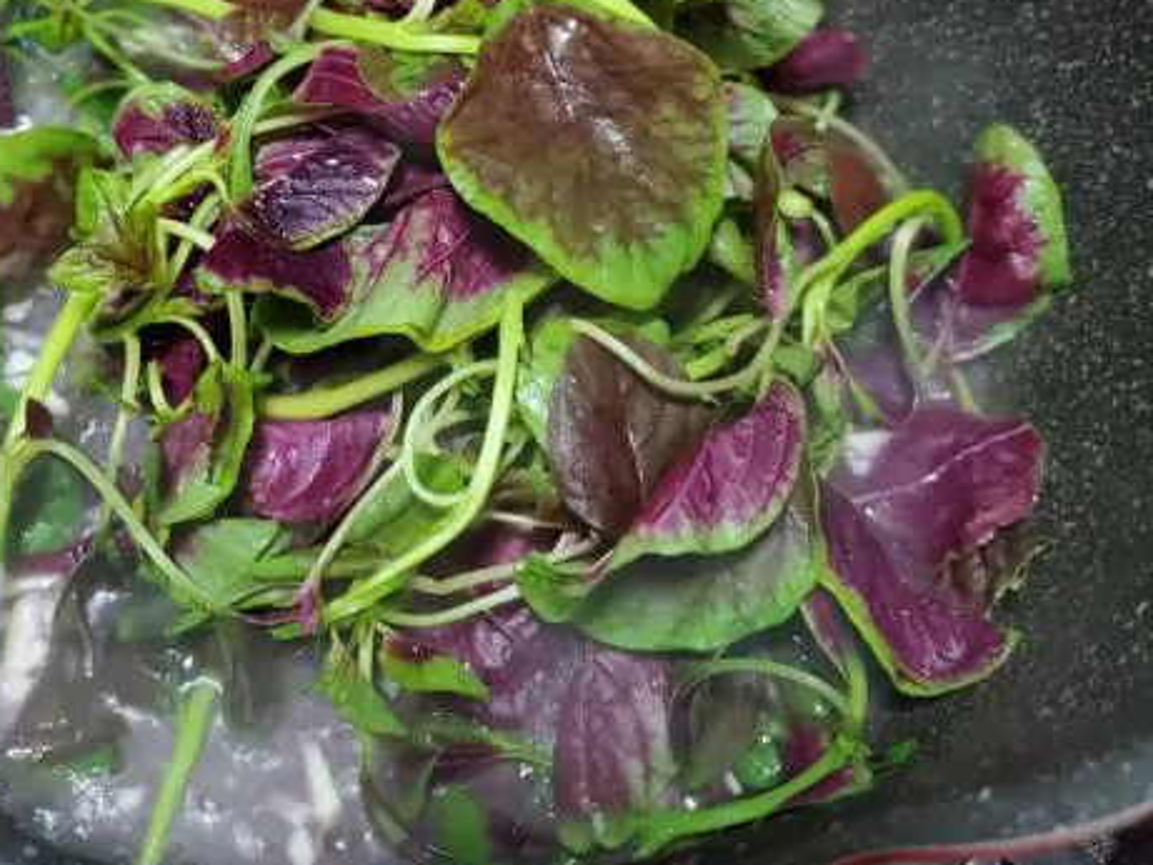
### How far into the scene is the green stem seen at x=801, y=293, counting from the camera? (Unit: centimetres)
about 43.9 cm

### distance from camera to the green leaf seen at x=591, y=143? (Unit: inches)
about 16.2 in

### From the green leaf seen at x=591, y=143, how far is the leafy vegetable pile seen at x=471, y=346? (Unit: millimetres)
about 45 mm

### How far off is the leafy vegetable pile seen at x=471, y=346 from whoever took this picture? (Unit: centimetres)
about 42.8 cm

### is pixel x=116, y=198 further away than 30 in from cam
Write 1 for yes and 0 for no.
0

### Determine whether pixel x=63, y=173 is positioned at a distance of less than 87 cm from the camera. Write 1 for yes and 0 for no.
1

